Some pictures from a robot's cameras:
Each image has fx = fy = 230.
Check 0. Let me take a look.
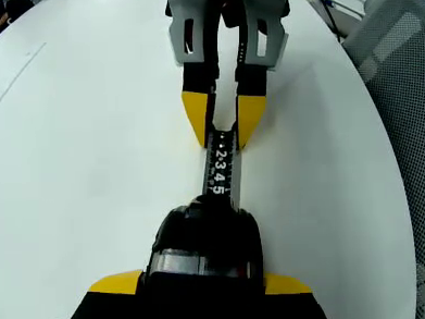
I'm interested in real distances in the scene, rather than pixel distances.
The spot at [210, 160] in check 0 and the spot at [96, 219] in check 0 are eleven centimetres apart.
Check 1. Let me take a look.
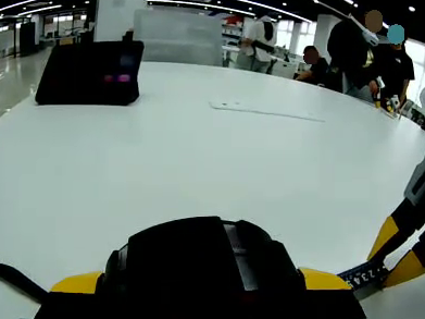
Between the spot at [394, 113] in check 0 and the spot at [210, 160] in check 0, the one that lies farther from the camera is the spot at [394, 113] in check 0.
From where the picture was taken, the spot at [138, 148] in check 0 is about twenty centimetres away.
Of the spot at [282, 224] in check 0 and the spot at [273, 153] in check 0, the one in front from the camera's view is the spot at [282, 224] in check 0.
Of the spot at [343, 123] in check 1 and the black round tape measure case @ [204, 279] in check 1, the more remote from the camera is the spot at [343, 123] in check 1.
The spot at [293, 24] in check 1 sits five hundred twenty-four centimetres from the camera.
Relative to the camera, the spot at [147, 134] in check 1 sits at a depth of thirty-three centimetres.
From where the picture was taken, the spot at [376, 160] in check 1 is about forty centimetres away.
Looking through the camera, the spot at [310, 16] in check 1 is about five hundred ten centimetres away.
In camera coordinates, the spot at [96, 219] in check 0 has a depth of seventeen centimetres.
